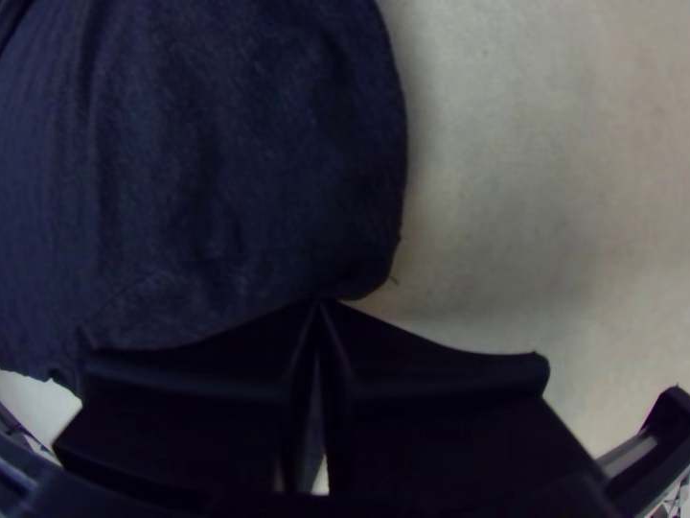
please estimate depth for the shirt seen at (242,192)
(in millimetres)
Around 106 mm.
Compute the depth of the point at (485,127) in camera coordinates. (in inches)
Roughly 3.6 in from the viewpoint.
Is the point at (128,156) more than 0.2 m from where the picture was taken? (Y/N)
N
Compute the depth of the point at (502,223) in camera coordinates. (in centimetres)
The camera is 10.0 cm from the point at (502,223).
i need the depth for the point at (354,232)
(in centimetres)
It's about 10.3 cm away.
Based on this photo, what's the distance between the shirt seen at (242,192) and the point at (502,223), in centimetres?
That's roughly 8.8 cm.
